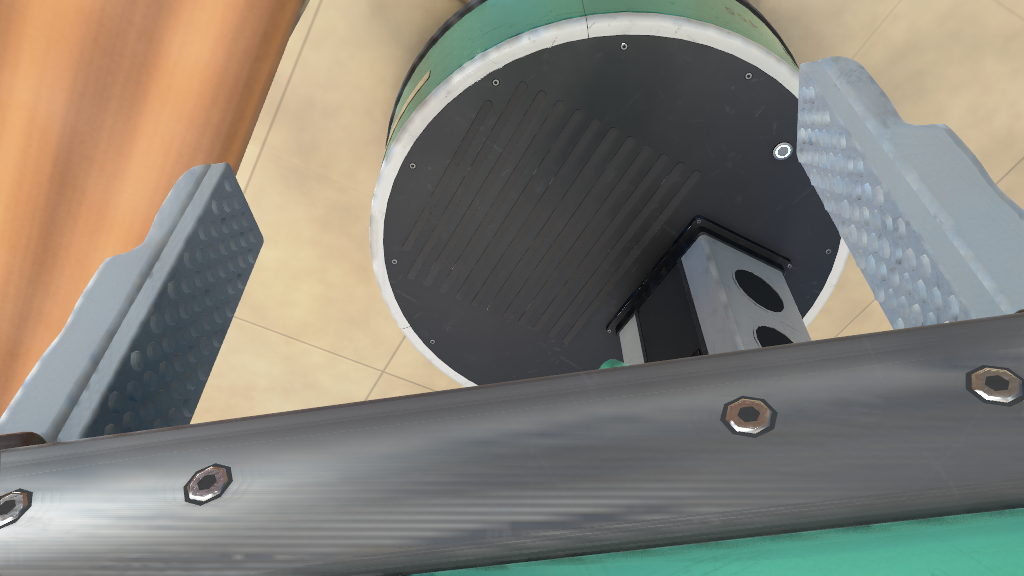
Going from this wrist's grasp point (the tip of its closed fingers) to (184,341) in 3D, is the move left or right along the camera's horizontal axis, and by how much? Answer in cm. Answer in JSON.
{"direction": "left", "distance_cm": 5.4}

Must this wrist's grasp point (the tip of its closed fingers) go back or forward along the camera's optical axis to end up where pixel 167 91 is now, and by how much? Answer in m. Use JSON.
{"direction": "forward", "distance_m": 0.114}

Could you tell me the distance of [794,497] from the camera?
65 millimetres

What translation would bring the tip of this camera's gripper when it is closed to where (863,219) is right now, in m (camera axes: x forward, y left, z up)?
(-0.038, -0.054, -0.015)

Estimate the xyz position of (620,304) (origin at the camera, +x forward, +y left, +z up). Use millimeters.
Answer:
(1022, -136, -21)

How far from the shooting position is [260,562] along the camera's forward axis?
69 millimetres

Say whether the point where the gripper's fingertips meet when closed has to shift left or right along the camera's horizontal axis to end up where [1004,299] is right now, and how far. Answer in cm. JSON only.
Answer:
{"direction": "right", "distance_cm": 5.7}

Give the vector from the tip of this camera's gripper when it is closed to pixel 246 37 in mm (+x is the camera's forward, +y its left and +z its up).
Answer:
(104, 87, 56)

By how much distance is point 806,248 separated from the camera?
97.1cm

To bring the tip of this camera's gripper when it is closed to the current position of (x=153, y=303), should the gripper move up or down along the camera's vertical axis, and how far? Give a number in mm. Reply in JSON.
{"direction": "down", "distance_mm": 28}

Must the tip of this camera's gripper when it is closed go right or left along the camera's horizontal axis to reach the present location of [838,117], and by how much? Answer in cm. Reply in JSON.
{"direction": "right", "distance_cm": 5.3}

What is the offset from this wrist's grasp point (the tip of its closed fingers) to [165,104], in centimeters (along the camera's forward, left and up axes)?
(11.7, 11.9, 3.7)

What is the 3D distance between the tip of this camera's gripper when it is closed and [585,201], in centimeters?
77.2

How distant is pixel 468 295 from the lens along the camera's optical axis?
1011mm

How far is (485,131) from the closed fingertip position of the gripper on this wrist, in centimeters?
72.5

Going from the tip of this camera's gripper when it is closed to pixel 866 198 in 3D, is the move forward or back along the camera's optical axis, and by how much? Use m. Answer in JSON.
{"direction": "back", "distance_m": 0.040}

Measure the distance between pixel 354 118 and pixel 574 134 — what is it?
411mm

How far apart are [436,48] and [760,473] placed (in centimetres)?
96.2

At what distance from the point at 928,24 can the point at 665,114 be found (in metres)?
0.47

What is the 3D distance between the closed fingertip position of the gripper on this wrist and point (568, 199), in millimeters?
768
